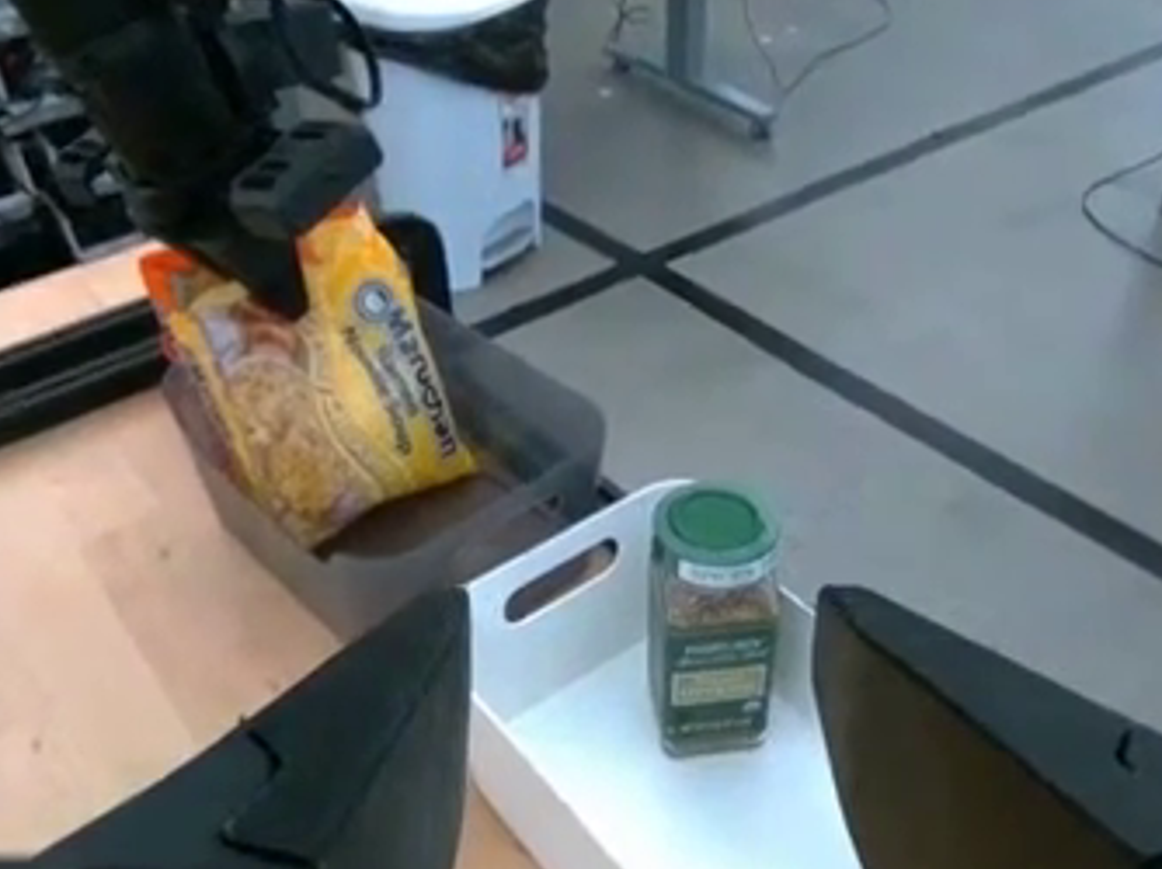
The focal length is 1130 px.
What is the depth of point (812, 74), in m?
3.345
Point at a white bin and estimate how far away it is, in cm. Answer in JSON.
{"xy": [638, 787], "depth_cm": 43.8}
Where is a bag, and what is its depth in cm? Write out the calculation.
Location: (332, 373)
Endpoints: (200, 410), (418, 328)
Size in pixels = √((418 − 200)² + (410 − 328)²) = 233 px
Actual size ≈ 11.1 cm
Distance from the camera = focal length × actual size / size in pixels = 1130 × 11.1 / 233 = 53.8 cm
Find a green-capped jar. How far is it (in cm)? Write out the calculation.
Location: (711, 630)
Endpoints: (652, 620), (781, 620)
Size in pixels = 781 − 652 = 129 px
Actual size ≈ 4.6 cm
Distance from the camera = focal length × actual size / size in pixels = 1130 × 4.6 / 129 = 40.3 cm
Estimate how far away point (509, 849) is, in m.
0.425
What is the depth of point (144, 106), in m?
0.436
